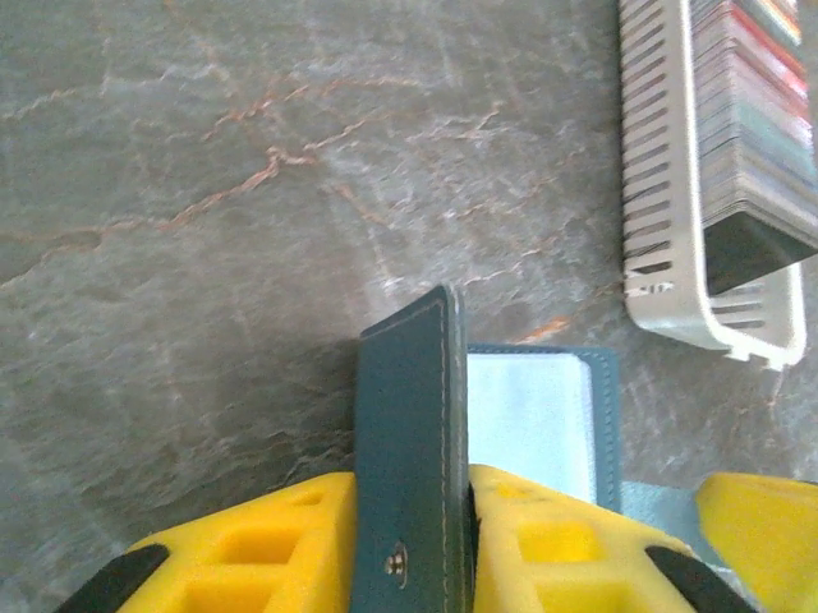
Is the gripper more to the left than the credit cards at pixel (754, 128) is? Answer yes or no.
yes
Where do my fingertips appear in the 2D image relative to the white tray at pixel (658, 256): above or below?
below
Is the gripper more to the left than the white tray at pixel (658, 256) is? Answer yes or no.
yes
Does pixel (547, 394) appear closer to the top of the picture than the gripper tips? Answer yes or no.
yes
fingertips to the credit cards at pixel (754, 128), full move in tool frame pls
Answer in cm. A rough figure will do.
right by 15 cm, then up by 5 cm, then forward by 17 cm
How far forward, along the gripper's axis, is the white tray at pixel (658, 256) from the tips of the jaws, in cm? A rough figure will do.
14 cm
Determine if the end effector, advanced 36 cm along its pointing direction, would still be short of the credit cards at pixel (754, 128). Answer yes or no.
no
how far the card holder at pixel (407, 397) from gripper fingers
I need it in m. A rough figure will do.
0.02 m
